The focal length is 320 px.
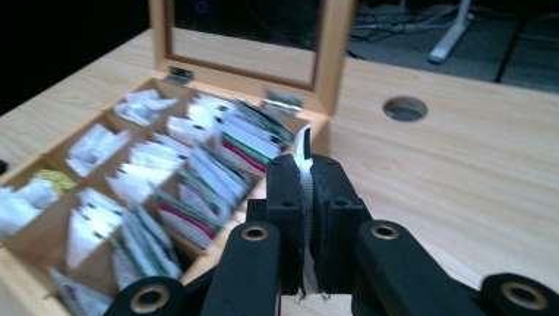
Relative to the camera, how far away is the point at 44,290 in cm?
19.5

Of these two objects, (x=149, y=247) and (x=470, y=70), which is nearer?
(x=149, y=247)

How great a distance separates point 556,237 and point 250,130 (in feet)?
0.836

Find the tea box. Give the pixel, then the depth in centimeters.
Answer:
(29,236), 23.7 centimeters

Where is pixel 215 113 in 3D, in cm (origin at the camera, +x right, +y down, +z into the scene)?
(-6.1, -4.2, 30.2)

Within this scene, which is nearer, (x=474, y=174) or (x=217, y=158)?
(x=217, y=158)

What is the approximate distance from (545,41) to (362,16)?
979 millimetres

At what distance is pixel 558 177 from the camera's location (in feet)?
0.945

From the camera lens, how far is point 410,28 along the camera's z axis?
187.0 cm

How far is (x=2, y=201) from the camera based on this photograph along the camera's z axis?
0.834 ft

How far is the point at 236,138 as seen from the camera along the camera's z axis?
0.256 m

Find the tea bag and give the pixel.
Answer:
(303, 174)

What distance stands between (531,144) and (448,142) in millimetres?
76

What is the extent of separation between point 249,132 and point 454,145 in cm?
22.0

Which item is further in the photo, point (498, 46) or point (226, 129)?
point (498, 46)

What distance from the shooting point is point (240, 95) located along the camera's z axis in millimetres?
316

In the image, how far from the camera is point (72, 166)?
0.916 feet

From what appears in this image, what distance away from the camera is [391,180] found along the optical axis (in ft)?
1.020

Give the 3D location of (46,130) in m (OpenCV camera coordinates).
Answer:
(-0.348, -0.040, 0.465)
